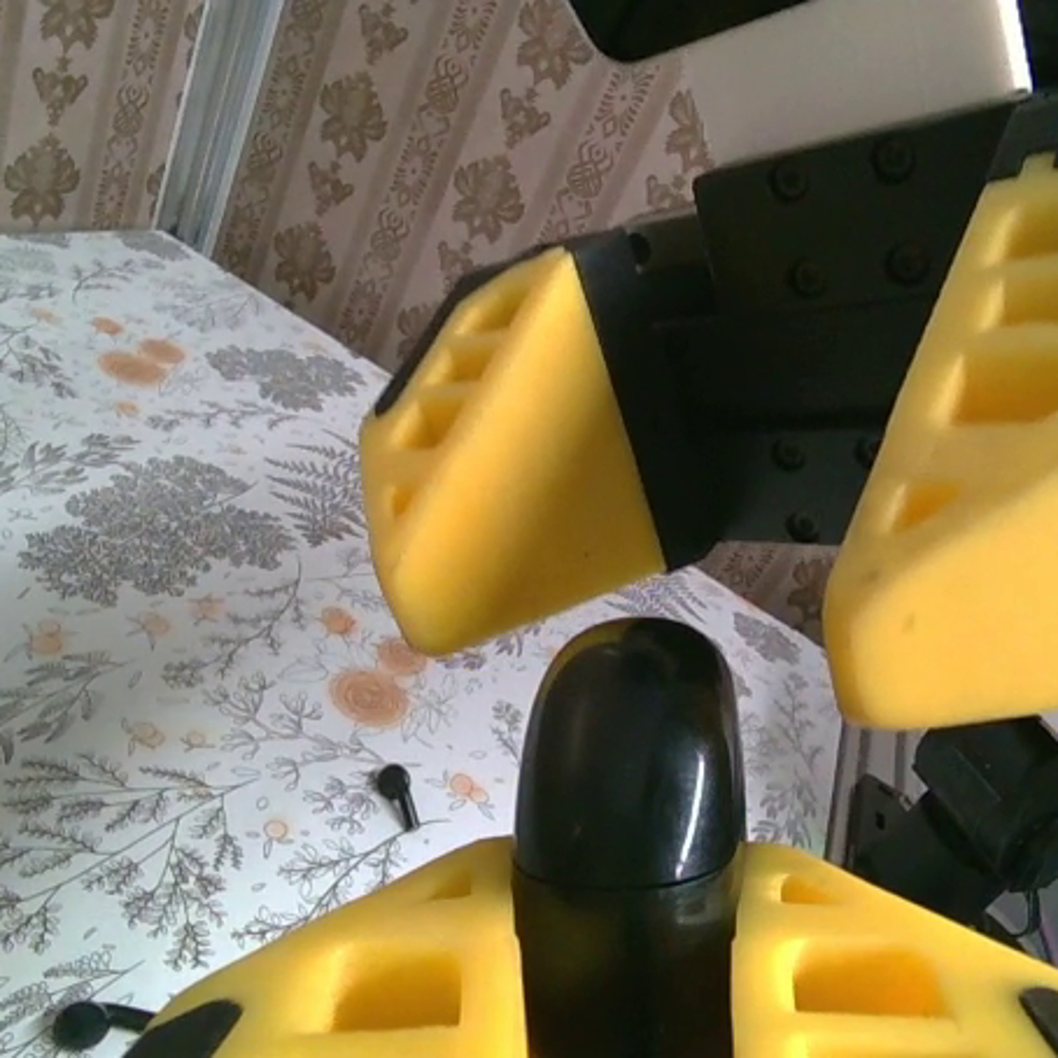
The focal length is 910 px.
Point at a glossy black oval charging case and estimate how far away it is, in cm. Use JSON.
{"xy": [632, 763], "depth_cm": 7.6}
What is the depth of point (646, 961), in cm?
7.3
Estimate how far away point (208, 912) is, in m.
0.326
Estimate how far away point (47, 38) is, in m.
0.643
